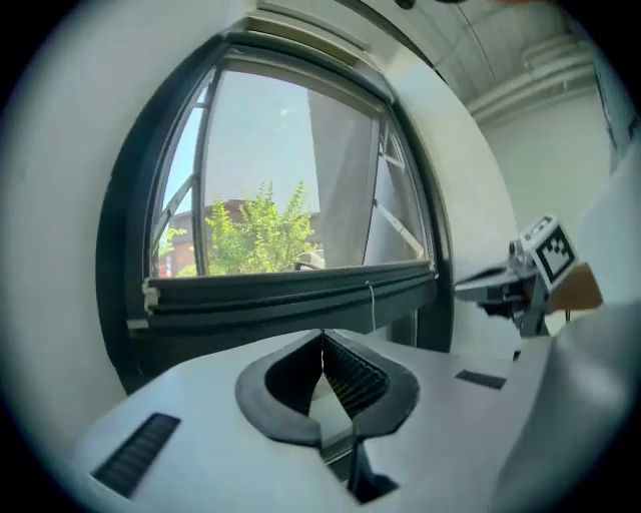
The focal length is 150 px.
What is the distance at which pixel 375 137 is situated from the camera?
1.868 ft

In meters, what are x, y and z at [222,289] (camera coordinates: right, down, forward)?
(-0.122, 0.041, 0.165)

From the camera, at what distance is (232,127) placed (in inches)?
13.54

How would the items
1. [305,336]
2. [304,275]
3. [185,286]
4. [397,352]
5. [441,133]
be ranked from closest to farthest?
[397,352] < [305,336] < [185,286] < [304,275] < [441,133]

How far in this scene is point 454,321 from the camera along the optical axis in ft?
1.36

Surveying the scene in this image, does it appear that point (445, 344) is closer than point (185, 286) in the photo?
No

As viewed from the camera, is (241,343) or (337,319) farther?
(337,319)

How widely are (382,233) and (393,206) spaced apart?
0.420ft

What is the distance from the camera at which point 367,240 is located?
68.9cm

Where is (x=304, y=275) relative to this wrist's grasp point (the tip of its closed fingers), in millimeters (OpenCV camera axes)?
(-33, -25, 112)

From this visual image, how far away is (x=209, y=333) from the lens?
0.490 ft

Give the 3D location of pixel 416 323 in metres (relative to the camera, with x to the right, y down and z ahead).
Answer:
(0.366, 0.263, 0.509)

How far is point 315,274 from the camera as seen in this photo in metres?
0.23

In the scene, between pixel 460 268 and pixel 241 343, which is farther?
pixel 460 268

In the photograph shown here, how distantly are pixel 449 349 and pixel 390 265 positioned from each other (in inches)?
18.45

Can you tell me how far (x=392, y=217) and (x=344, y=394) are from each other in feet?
2.08

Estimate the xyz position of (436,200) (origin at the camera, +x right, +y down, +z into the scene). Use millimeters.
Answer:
(400, -194, 444)

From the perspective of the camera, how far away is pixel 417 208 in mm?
471

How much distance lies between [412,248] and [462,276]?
0.660 ft

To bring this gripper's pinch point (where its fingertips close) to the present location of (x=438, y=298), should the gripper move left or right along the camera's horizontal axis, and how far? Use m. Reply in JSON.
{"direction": "right", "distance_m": 0.400}

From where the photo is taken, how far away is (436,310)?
1.488 ft

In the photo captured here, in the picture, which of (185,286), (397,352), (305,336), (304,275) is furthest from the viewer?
(304,275)

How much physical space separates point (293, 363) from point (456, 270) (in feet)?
1.94

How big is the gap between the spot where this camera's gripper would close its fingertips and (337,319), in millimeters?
141

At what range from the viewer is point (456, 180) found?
391 mm

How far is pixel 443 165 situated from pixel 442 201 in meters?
0.14

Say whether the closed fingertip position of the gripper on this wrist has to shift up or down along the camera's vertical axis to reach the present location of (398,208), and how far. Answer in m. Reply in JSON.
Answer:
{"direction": "up", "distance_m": 0.242}
